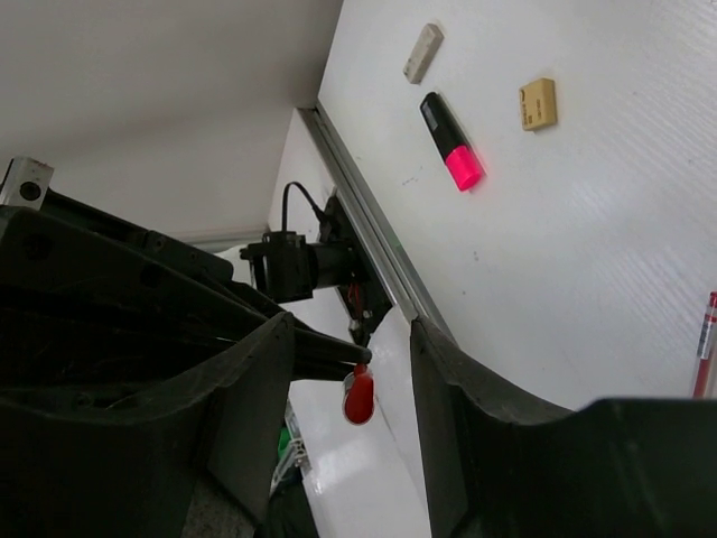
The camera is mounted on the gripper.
Question: For this image, determine the depth of pixel (x=315, y=509).
Answer: 87.5 centimetres.

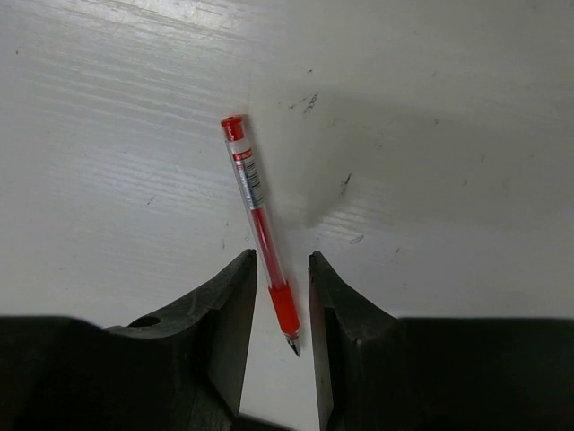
Question: For this image, determine the depth of pixel (x=522, y=106).
Answer: 13.0 centimetres.

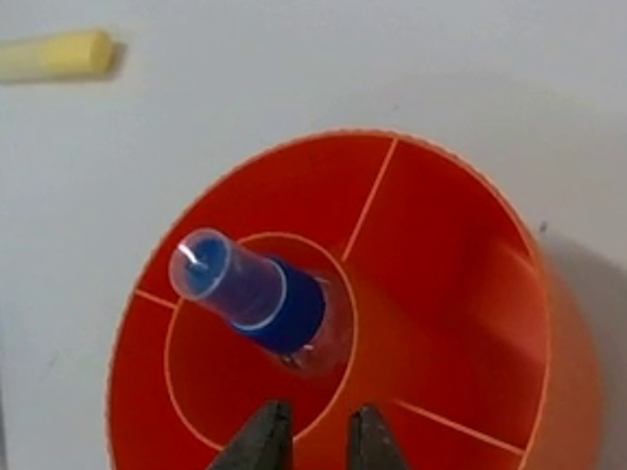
Question: For this image, determine the depth of pixel (x=521, y=184).
Answer: 34.0 centimetres.

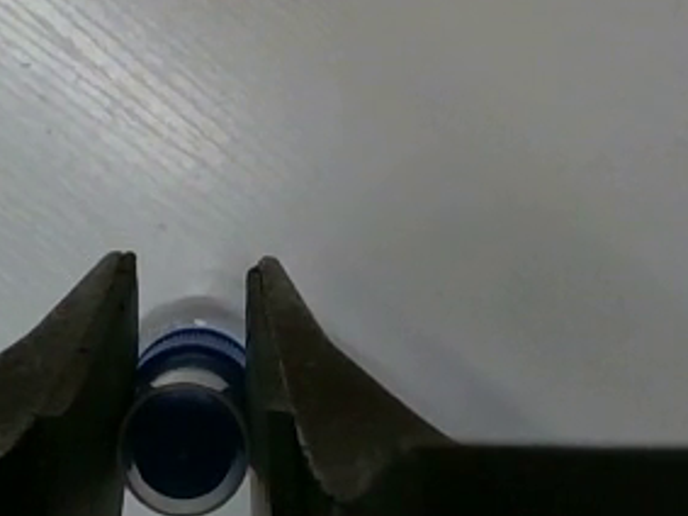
Question: For this image, determine the depth of pixel (x=86, y=488).
Answer: 6.4 centimetres.

